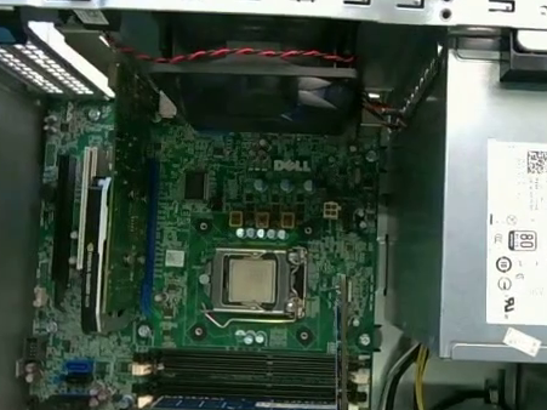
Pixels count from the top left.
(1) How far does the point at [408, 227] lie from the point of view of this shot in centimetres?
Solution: 27.7
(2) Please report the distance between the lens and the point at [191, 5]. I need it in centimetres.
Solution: 20.0
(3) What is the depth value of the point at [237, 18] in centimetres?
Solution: 20.5
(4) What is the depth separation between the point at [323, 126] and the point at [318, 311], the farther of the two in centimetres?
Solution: 4.7
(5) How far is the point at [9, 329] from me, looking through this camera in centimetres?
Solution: 32.8
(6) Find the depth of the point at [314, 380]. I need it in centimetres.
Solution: 32.4
